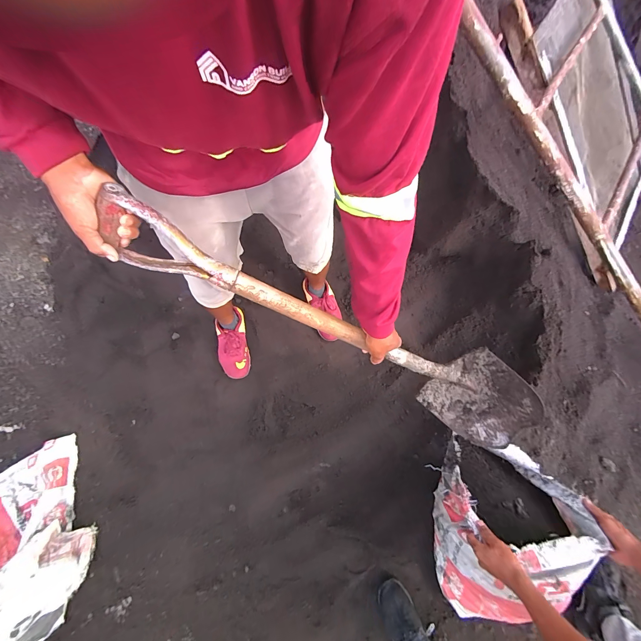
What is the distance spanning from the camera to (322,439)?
110.5cm

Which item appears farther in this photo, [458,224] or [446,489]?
[458,224]

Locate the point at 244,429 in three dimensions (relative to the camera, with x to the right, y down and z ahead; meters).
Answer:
(-0.286, 0.412, 1.123)

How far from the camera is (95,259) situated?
4.239 ft

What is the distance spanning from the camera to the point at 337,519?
3.316ft

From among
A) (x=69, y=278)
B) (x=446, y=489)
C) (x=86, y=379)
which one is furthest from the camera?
(x=69, y=278)

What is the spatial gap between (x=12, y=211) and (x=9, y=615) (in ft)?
5.815

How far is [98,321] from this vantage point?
122.6 centimetres

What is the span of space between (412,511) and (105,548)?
1.030 metres

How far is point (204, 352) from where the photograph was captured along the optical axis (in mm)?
1243

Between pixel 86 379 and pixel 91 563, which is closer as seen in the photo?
pixel 91 563

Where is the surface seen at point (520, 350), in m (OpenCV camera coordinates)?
(0.731, 0.110, 1.086)

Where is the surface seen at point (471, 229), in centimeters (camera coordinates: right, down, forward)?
(51.5, -31.1, 101.6)

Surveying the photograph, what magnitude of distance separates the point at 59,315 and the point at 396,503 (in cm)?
157.0

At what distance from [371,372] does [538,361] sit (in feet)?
1.935

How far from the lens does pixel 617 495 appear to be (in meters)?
1.079

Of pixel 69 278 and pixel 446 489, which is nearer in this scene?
pixel 446 489

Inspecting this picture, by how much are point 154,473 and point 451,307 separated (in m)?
1.276

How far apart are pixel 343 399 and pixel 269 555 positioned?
562 millimetres

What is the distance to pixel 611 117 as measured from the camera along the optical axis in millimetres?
1207

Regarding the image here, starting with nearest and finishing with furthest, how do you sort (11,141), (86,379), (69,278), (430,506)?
(11,141) < (430,506) < (86,379) < (69,278)

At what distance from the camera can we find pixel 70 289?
4.306 feet

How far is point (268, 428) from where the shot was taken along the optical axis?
3.679ft
